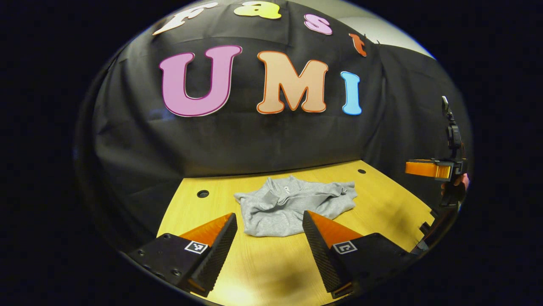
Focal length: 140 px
distance from camera to the spot at (347, 84):
530 millimeters.
measured depth of the spot at (297, 89):
489 millimeters.
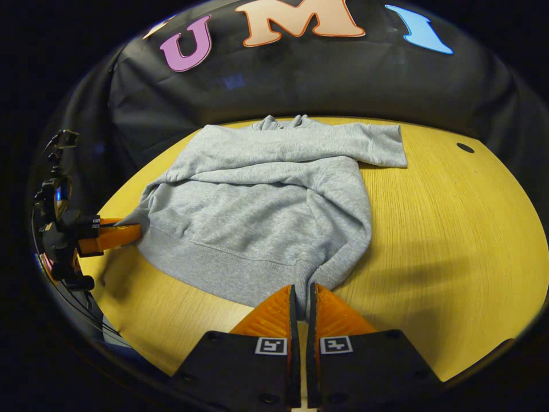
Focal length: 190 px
distance from camera to the spot at (299, 211):
209 millimeters.
measured depth of the spot at (291, 199):
223 millimeters.
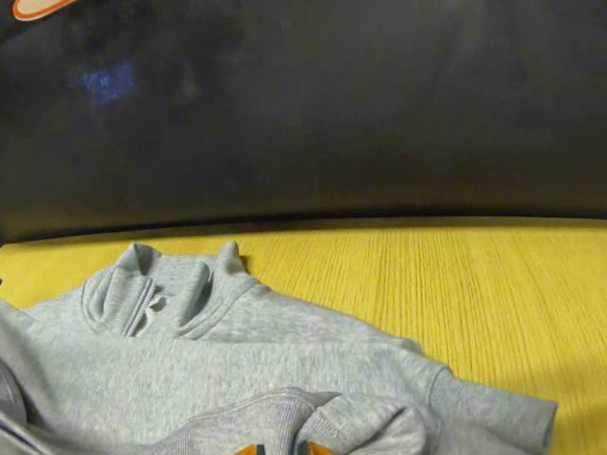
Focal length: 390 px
distance from camera to the spot at (553, 106):
286 millimeters.
measured depth of the spot at (287, 84):
320 millimeters.
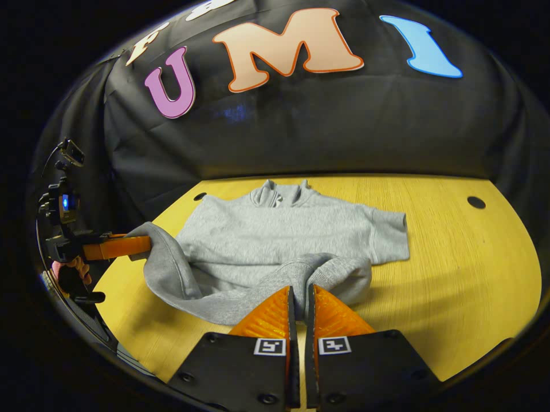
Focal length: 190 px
distance from camera to the spot at (330, 214):
311 millimeters.
measured depth of the spot at (181, 139):
599 millimeters.
